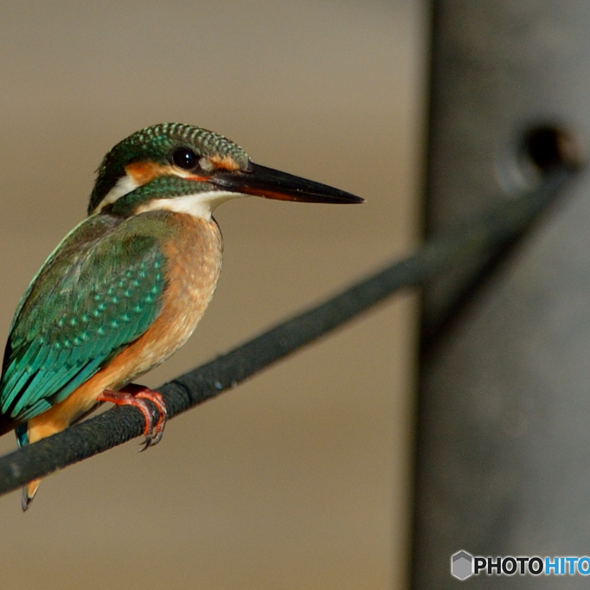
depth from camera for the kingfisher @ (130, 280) 50.6cm
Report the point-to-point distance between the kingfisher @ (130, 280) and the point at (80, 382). 3.5cm
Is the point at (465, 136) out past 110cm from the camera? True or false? False
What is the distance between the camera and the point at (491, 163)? 52.5cm
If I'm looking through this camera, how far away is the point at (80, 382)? 50.0cm
